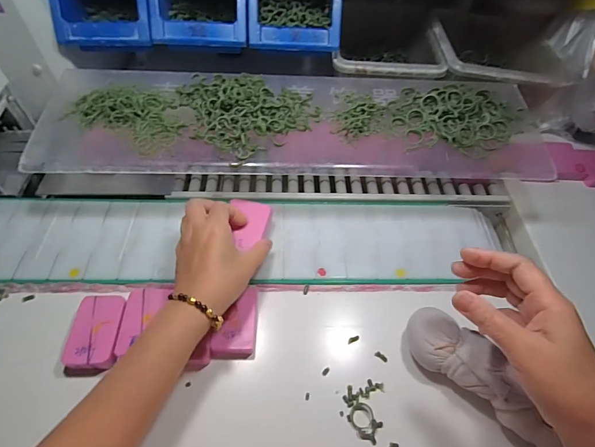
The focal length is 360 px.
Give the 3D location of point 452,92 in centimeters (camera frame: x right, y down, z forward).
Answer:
(19.5, -16.5, 44.4)

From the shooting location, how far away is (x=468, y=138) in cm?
43.6

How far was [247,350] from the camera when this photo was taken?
0.38m

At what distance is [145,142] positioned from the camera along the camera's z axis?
1.350ft

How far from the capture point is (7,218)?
0.47 meters

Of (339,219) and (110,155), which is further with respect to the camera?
(339,219)

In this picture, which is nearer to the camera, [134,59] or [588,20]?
[588,20]

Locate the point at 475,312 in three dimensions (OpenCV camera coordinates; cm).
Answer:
(13.4, 6.7, 26.8)

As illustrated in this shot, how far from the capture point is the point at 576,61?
1.737 feet

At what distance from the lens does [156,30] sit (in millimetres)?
472

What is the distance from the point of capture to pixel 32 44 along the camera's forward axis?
48.0 centimetres

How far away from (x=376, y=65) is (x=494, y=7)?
26.6cm

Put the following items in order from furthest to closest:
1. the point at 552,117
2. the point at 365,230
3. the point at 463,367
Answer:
the point at 552,117 > the point at 365,230 > the point at 463,367

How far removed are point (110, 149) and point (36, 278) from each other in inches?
6.77

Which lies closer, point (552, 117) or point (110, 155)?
point (110, 155)

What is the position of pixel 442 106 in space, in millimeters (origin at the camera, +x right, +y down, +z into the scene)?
(180, -145, 439)

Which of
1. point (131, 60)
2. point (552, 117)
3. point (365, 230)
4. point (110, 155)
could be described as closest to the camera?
point (110, 155)

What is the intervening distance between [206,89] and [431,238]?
336mm

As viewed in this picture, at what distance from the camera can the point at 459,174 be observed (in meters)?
0.43

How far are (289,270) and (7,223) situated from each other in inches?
14.29

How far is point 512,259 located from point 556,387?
3.71 inches

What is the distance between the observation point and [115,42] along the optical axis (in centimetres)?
47.5
